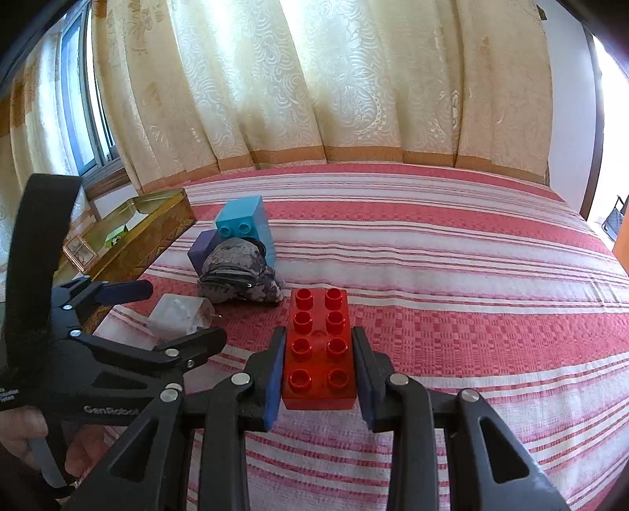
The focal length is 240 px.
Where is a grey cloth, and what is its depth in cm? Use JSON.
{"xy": [236, 270], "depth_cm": 15.5}
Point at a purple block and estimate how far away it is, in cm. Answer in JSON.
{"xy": [206, 242], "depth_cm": 19.6}
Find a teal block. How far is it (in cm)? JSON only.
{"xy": [241, 217], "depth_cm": 16.8}
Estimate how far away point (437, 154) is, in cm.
38.7
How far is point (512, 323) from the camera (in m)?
0.135
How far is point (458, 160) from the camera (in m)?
0.380
